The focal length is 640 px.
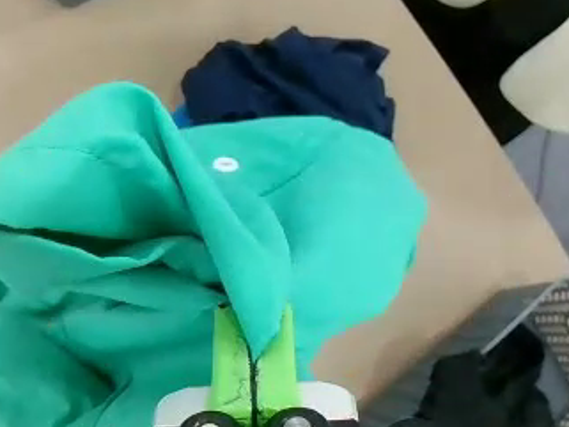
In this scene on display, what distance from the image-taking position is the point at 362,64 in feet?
2.143

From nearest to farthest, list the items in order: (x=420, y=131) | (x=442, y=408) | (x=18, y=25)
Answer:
(x=442, y=408) < (x=18, y=25) < (x=420, y=131)

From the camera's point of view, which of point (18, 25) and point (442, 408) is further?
point (18, 25)

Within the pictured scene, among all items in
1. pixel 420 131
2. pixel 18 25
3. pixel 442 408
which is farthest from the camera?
pixel 420 131

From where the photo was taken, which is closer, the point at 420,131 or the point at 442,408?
the point at 442,408

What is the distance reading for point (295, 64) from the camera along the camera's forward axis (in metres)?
0.646

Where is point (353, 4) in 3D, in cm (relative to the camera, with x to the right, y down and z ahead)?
(8.9, -26.7, 79.5)

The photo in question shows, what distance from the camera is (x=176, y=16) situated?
73.1cm

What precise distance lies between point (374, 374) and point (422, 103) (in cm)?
34.2

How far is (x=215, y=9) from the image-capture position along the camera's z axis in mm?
745

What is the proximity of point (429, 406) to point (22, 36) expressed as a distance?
0.593 metres

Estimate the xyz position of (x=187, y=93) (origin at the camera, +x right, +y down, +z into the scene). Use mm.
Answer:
(-96, -119, 624)

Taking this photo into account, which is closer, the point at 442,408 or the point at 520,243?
the point at 442,408

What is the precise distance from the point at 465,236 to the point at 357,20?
30.6 cm

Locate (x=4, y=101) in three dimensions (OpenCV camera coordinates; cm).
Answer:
(-31.1, -12.4, 66.6)

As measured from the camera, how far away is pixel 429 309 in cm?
76.8

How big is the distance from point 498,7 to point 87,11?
22.20 inches

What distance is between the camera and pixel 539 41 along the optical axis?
84.7 cm

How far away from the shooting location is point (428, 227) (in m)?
0.785

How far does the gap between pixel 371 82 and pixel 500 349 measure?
1.170 feet

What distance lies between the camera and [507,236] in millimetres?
811

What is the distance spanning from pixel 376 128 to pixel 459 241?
0.226 m

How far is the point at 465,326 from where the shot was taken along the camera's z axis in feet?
2.476
